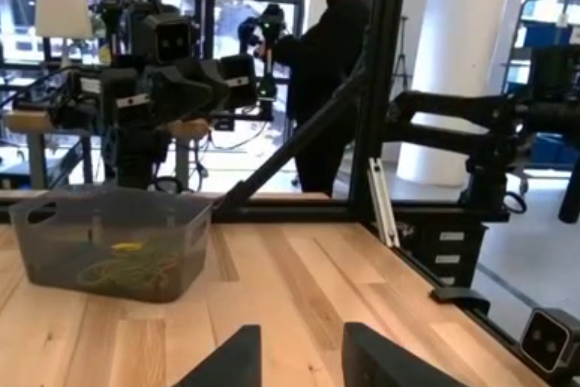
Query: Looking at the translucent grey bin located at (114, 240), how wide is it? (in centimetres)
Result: The translucent grey bin located at (114, 240): about 11.0cm.
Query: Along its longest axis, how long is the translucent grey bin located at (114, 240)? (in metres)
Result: Looks like 0.195m.
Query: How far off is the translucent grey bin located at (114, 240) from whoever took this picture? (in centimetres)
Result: 48.3cm from the camera.
